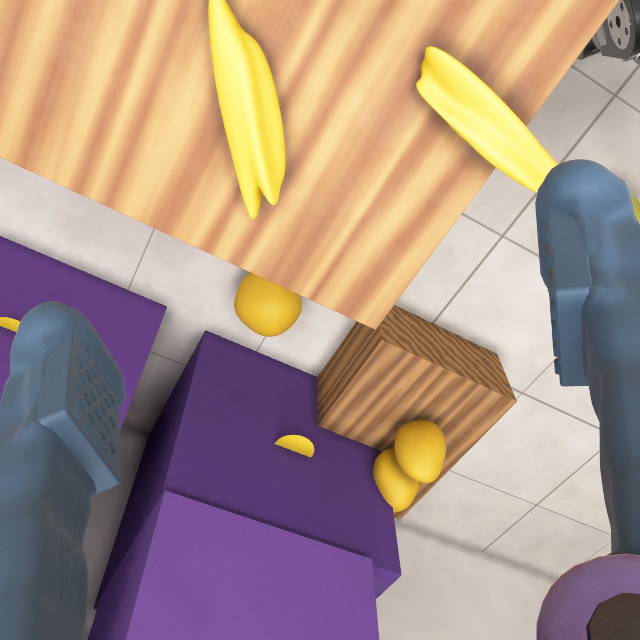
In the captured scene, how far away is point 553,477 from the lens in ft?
7.10

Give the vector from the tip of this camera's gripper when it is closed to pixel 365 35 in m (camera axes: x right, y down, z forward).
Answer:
(0.045, -0.257, 0.412)

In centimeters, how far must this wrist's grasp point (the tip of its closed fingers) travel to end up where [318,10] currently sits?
48.5

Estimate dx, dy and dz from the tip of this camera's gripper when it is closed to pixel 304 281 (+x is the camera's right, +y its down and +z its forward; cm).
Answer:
(-1.6, -3.8, 56.2)

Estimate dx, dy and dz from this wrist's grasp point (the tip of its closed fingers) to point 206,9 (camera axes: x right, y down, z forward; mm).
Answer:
(-101, -274, 399)

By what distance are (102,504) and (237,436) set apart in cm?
54.8

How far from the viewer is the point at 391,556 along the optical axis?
146.8 cm

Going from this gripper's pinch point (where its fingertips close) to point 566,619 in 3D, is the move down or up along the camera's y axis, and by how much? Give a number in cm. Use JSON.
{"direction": "down", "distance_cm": 3.5}

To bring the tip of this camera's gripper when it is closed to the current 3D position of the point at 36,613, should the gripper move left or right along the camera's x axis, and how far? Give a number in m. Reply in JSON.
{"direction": "left", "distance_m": 0.035}

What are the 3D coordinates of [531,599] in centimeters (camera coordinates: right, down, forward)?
(84.8, 112.0, 235.9)

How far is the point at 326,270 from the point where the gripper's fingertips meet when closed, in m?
0.56

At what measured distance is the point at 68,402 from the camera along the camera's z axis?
107 millimetres

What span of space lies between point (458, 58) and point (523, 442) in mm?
1746

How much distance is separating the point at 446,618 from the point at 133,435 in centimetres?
126.3

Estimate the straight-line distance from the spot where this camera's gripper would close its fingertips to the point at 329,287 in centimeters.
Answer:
56.8

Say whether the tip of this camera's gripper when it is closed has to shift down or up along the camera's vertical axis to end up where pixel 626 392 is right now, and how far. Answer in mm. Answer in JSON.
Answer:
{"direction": "down", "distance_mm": 17}

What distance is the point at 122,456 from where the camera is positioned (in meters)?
1.90

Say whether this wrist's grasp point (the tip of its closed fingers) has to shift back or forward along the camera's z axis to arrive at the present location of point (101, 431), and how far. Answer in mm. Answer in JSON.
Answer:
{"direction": "back", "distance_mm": 19}

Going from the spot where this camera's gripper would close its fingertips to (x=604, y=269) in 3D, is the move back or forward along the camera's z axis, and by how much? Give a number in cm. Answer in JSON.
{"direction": "back", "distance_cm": 4.0}

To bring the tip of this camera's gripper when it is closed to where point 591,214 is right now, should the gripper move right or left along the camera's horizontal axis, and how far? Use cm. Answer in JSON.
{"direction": "right", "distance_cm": 5.1}
